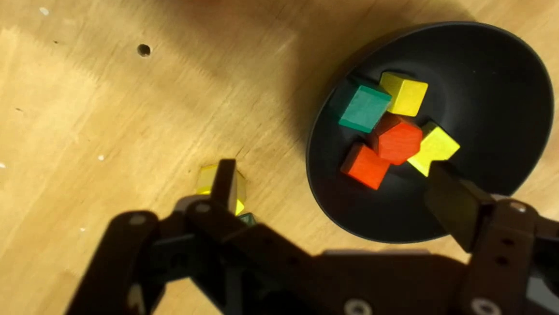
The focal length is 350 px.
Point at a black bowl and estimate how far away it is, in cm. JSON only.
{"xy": [488, 102], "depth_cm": 27.2}
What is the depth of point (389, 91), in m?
0.272
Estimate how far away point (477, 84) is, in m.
0.270
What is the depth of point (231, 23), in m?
0.260
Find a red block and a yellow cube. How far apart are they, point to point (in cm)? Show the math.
Red block: at (365, 167), depth ≈ 29.3 cm
Yellow cube: at (406, 90), depth ≈ 26.4 cm
Offset across the image ≈ 6.4 cm
Depth offset = 29.3 - 26.4 = 2.9 cm
Distance = √(offset across the image² + depth offset²) = √(6.4² + 2.9²) = 7.0 cm
